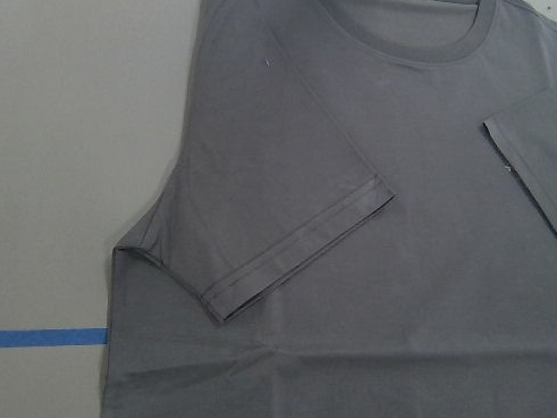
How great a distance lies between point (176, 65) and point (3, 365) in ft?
0.807

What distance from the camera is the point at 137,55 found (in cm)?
41.6

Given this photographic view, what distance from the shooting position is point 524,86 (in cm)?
49.8

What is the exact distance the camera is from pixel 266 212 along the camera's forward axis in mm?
391

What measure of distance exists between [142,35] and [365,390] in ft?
1.043

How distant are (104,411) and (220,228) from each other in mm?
138

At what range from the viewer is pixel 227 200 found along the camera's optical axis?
1.274 feet

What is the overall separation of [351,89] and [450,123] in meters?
0.095

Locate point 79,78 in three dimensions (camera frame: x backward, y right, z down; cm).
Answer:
(-39.8, -14.8, -9.7)

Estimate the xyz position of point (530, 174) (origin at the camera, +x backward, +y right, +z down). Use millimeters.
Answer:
(-460, 222, -31)

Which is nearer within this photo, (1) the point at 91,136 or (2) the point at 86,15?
(1) the point at 91,136

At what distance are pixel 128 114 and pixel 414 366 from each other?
27.9cm

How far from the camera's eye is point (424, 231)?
0.417 metres

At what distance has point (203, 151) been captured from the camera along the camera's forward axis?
1.306ft

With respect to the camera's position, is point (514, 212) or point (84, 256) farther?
point (514, 212)

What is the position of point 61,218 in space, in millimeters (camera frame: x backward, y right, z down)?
(-359, -146, 6)

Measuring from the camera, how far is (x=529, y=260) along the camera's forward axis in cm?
42.9

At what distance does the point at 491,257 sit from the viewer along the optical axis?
42.3 cm

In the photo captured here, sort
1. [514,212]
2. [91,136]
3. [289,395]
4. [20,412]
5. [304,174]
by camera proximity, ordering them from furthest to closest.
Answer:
[514,212] → [304,174] → [91,136] → [289,395] → [20,412]

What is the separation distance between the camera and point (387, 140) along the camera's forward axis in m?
0.441

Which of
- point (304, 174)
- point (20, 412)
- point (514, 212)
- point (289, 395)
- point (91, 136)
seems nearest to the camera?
point (20, 412)

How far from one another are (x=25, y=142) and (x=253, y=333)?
0.676ft
